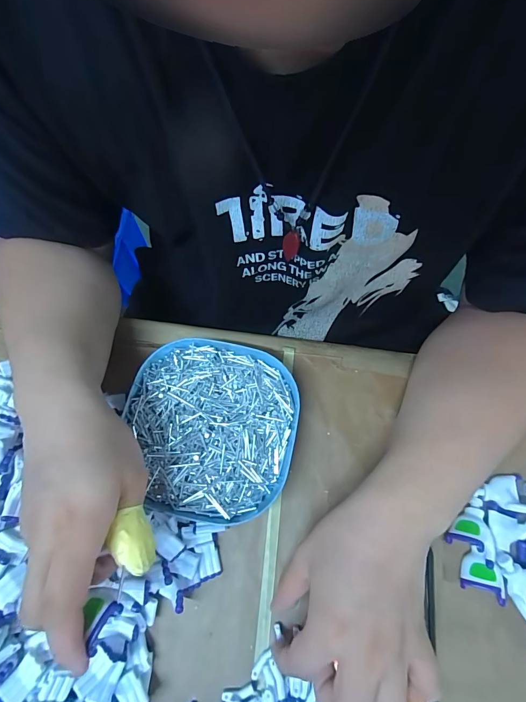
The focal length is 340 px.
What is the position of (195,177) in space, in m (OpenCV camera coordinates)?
(-0.045, -0.117, 0.234)

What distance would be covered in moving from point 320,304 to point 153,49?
234 millimetres

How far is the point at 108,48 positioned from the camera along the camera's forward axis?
177 mm

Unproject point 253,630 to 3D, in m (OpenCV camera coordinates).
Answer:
(-0.007, 0.212, 0.252)

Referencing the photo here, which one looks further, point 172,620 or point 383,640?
point 172,620

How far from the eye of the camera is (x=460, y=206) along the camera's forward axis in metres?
0.216

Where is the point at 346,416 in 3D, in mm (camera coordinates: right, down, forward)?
(74, 60, 305)

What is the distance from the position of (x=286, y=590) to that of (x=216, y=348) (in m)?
0.194

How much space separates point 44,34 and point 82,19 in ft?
0.072

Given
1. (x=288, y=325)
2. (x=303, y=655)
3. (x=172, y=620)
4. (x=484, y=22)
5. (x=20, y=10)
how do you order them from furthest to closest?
(x=288, y=325) > (x=172, y=620) > (x=303, y=655) > (x=20, y=10) > (x=484, y=22)

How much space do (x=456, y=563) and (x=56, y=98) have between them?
0.422 metres

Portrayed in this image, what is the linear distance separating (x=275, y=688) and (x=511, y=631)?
0.180 m

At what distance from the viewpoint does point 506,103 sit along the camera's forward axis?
165 millimetres

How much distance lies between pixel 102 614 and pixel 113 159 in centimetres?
28.7

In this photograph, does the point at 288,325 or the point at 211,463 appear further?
the point at 288,325

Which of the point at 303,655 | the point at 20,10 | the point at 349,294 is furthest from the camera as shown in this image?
the point at 349,294

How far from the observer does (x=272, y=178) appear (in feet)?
0.780

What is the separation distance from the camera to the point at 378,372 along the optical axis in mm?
324

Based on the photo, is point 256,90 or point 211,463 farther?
point 211,463

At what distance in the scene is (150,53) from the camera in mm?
174

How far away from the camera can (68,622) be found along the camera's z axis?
0.170m

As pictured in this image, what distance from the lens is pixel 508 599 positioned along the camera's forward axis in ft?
0.828

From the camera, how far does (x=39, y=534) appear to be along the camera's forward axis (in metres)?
0.184
